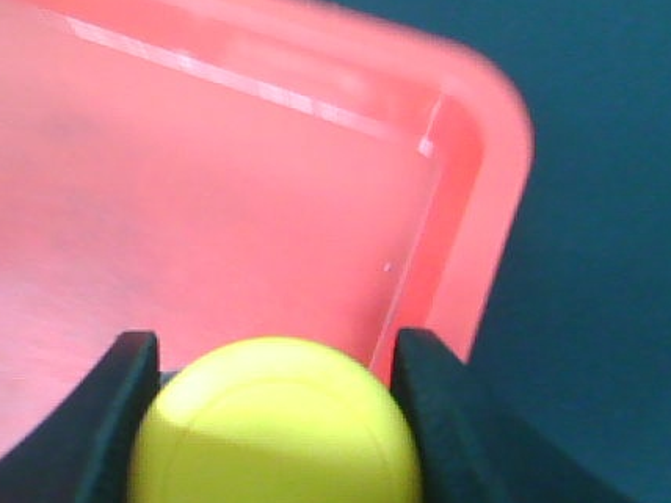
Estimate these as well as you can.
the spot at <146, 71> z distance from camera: 28.7 cm
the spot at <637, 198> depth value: 27.5 cm
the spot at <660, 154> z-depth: 28.0 cm
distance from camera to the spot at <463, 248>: 23.7 cm
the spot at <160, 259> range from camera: 26.7 cm
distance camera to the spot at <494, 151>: 24.7 cm
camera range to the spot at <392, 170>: 27.7 cm
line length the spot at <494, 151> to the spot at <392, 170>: 4.2 cm
